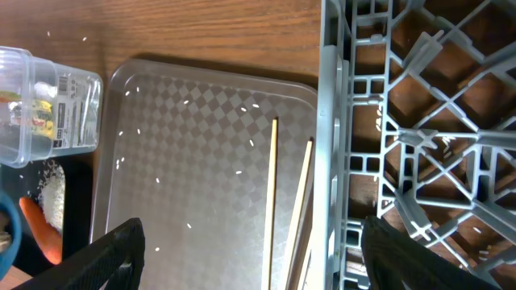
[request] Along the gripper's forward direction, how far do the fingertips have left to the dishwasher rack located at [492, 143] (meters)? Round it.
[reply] Approximately 0.10 m
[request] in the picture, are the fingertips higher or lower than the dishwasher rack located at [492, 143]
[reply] Lower
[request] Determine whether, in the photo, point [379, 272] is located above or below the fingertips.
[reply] Below
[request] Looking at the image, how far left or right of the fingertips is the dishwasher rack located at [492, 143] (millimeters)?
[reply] Right by 170 mm
